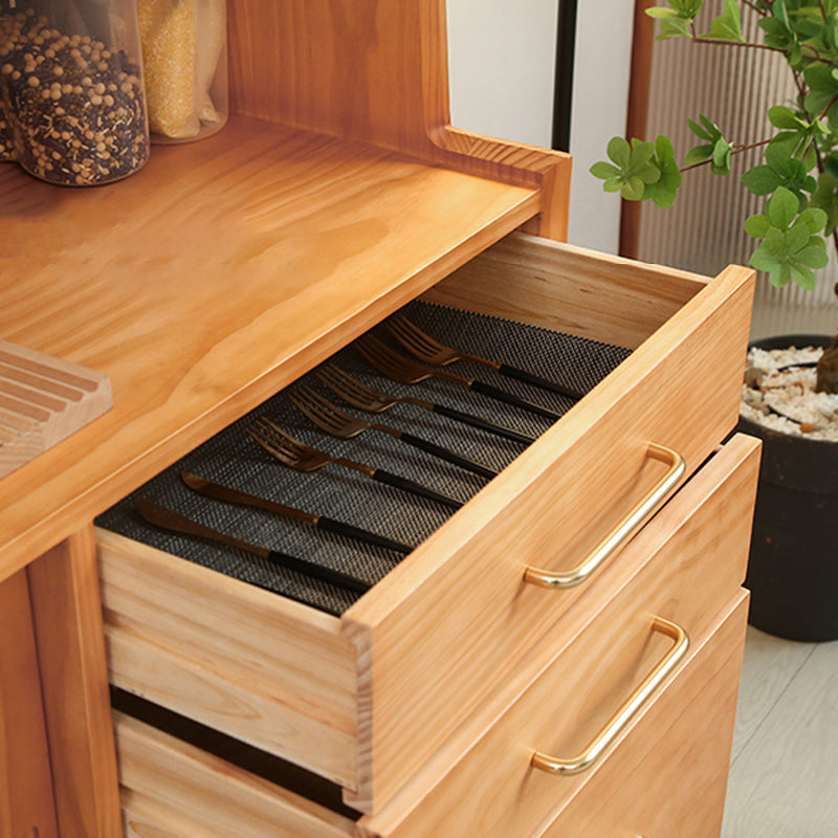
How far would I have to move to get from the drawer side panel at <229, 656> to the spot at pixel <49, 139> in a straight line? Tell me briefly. I get 0.50 metres.
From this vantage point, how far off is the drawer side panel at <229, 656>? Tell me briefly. Estimated at 1.12 metres.
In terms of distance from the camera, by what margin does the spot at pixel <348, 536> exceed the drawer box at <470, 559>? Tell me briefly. About 0.19 metres.
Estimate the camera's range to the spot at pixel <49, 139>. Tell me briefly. The camera is 1.43 metres from the spot at pixel <49, 139>.
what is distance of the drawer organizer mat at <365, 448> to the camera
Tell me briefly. The drawer organizer mat at <365, 448> sits about 1.44 metres away.
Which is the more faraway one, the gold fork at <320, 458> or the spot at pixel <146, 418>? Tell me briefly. The gold fork at <320, 458> is the more distant one.
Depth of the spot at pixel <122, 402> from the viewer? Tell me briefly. I'd estimate 1.18 metres.
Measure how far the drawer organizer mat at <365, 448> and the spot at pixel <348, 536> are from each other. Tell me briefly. Around 0.14 metres, point to point.
